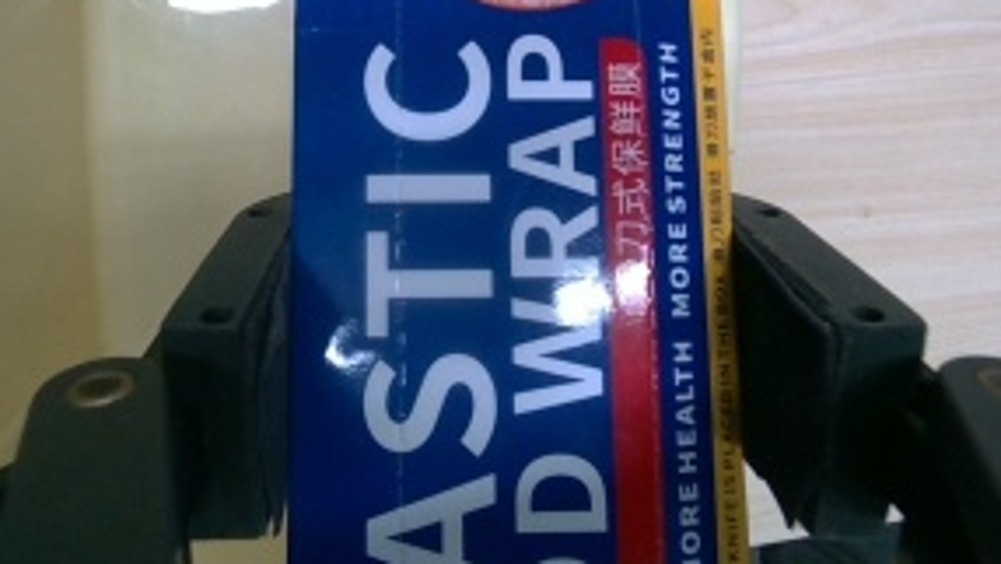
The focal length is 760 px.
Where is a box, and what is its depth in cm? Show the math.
Location: (502, 215)
Edges: (292, 199), (729, 199)
Size in the image = 729 - 292 = 437 px
True size ~ 5.1 cm
Depth = focal length * true size / size in the image = 760 * 5.1 / 437 = 8.9 cm
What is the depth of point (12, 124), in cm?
20.1
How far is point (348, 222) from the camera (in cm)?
8.7
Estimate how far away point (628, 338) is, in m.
0.086
